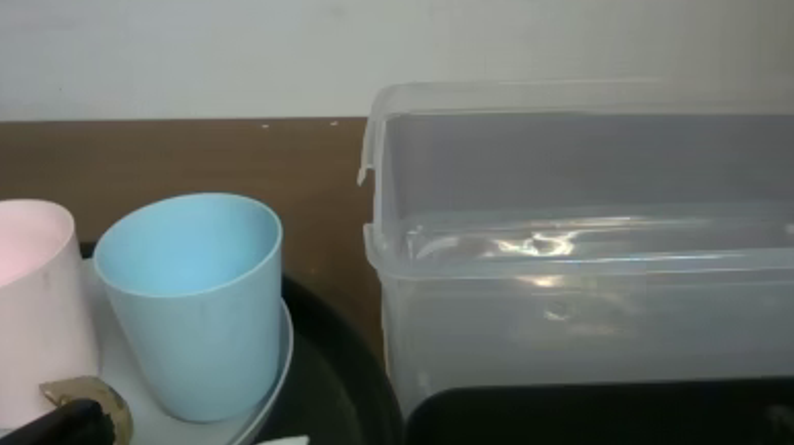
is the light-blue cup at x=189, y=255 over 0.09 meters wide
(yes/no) No.
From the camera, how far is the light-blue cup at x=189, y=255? 31.9 centimeters.
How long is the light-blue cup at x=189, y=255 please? 10.2 centimeters.
